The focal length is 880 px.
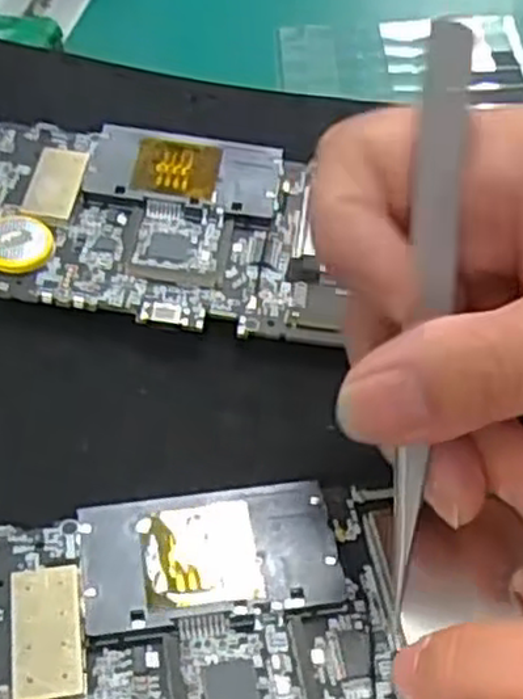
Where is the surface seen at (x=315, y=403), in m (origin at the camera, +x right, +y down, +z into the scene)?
(0.014, 0.015, 0.234)

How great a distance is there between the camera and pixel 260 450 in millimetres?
225

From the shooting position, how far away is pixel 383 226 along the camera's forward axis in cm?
17.7

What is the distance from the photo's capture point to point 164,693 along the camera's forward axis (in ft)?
0.57

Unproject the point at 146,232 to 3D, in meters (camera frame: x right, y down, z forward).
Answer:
(-0.034, -0.033, 0.261)

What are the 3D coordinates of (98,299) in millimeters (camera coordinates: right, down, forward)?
(-44, -13, 242)

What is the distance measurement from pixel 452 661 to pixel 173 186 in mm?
166

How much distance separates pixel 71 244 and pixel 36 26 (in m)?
0.13

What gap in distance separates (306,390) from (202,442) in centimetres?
3.2

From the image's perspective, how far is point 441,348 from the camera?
0.17 m

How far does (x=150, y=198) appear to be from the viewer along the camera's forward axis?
267mm

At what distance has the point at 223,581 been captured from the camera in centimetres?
19.0

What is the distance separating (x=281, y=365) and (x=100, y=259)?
0.196 feet

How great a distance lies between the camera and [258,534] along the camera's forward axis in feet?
0.64

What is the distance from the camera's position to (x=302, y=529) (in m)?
0.20

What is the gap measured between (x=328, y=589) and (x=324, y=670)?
0.02m

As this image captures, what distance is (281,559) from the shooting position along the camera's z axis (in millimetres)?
192
